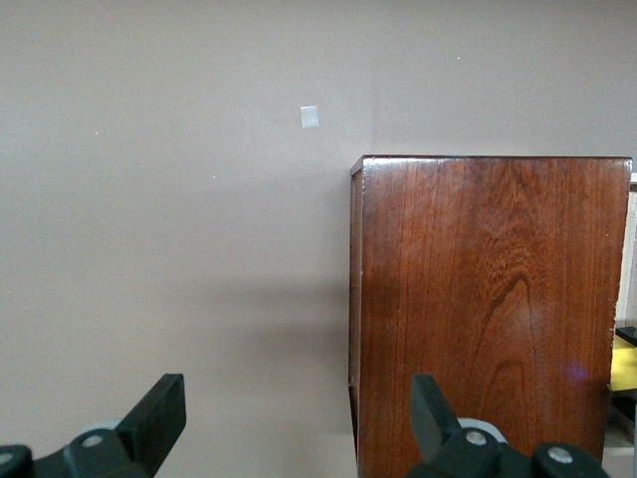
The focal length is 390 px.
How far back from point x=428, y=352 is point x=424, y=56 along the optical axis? Approximately 6.5 inches
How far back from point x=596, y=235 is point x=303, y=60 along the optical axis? Approximately 7.0 inches
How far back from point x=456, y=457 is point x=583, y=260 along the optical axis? Approximately 10.8 inches
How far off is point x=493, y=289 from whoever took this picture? Approximately 14.8 inches
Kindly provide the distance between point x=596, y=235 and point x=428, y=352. Approximately 7.8 inches
